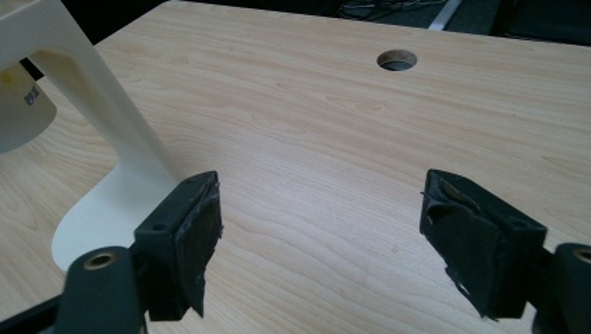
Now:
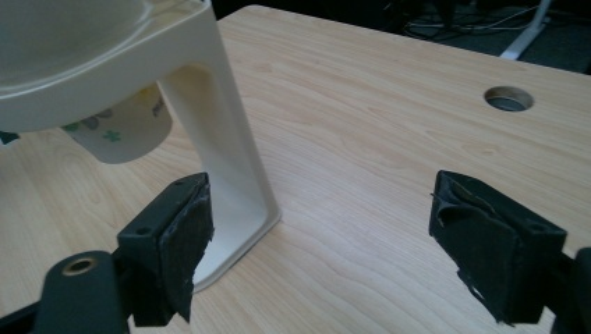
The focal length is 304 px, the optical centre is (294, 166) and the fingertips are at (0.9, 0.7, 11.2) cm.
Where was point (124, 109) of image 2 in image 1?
out of view
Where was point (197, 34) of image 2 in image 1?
[46, 19]
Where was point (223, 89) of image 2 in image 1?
[96, 72]
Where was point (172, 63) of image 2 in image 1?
[20, 48]
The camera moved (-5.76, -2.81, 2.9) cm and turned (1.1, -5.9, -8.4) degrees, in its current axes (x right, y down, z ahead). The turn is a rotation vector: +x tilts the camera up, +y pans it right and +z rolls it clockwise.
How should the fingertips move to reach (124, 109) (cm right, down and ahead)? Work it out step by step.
Same point in image 1: out of view, so can't triangulate
Depth ≈ 16.1 cm
Right of the camera = (x − centre x) × depth ÷ focal length = (124 − 294) × 16.1 ÷ 304 = -9.0 cm
Down from the camera = (y − centre y) × depth ÷ focal length = (109 − 166) × 16.1 ÷ 304 = -3.0 cm
From the fingertips = (right, down, depth) − fingertips = (-9.0, -3.0, 16.1) − (0.9, 0.7, 11.2) = (-9.9, -3.7, 4.9) cm
If I closed now, would that point be between the fingertips? no
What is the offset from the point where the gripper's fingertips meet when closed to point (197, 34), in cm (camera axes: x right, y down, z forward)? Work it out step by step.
Same point in image 1: (46, 19)
Lens distortion: small
With the camera's turn undone = (46, 19) rotated by (-1.1, 5.9, 8.4) degrees = (117, 6)
Parallax in x = 117 − 197 = -80 px
Pixels from centre = 117 − 294 = -177 px
Depth = (focal length × move right − pixels from centre × move ahead) ÷ parallax = (304 × (-5.76) − (-177) × 2.9) ÷ (-80) = (-1751.04 − (-513.3)) ÷ (-80) = -1237.74 ÷ (-80) = 15.5 cm
Right of the camera = (x − centre x) × depth ÷ focal length = (197 − 294) × 15.5 ÷ 304 = -4.9 cm
Down from the camera = (y − centre y) × depth ÷ focal length = (34 − 166) × 15.5 ÷ 304 = -6.7 cm
From the fingertips = (right, down, depth) − fingertips = (-4.9, -6.7, 15.5) − (0.9, 0.7, 11.2) = (-5.8, -7.4, 4.3) cm
If I closed now, would that point be between the fingertips? no
